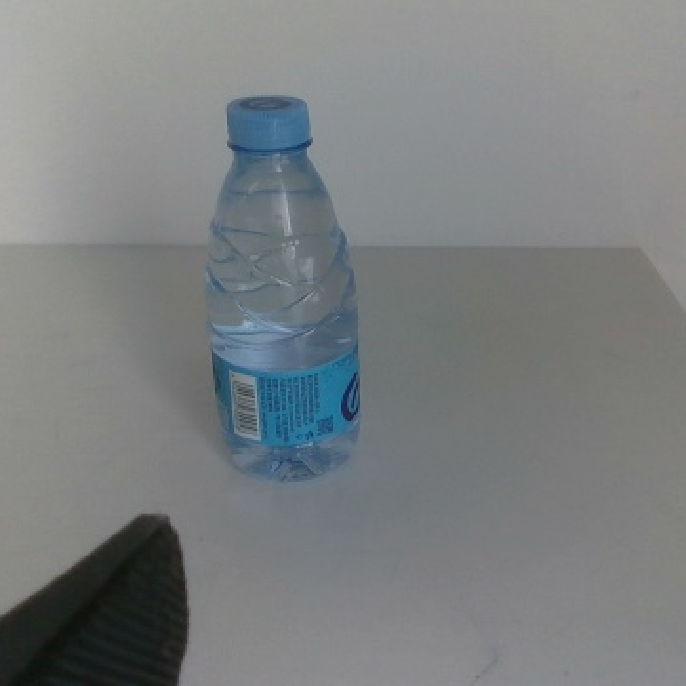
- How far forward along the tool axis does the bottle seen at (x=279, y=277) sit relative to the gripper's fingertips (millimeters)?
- approx. 238 mm
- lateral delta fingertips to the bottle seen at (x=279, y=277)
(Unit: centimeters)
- left 5.8 cm
